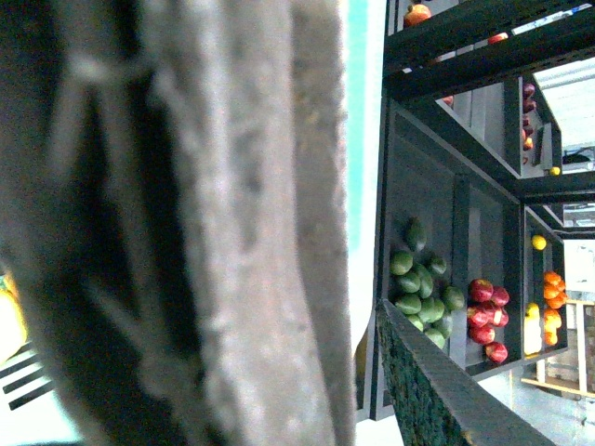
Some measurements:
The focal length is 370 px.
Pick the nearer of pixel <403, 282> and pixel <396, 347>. Pixel <396, 347>
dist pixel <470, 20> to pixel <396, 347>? About 0.862 m
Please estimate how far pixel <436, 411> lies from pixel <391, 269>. About 0.926 m
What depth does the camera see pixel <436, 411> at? About 0.068 m
